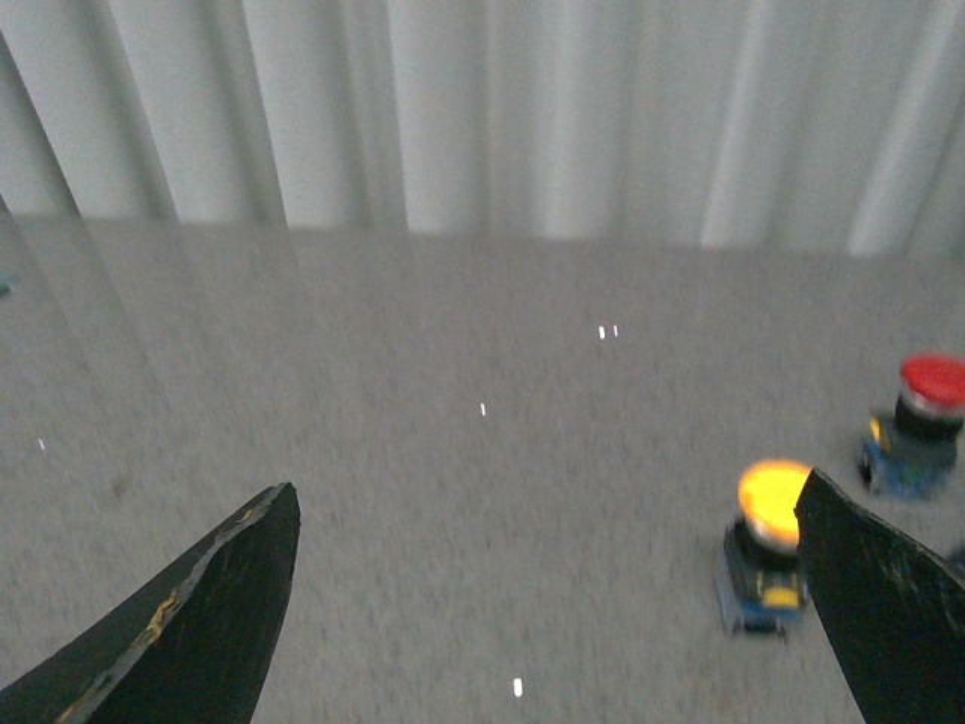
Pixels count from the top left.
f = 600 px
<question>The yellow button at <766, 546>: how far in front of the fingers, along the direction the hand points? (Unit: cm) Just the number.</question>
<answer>9.8</answer>
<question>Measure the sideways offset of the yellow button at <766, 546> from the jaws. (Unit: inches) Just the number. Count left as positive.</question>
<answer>-4.2</answer>
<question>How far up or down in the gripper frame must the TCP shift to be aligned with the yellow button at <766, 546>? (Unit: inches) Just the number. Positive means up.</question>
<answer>-4.5</answer>
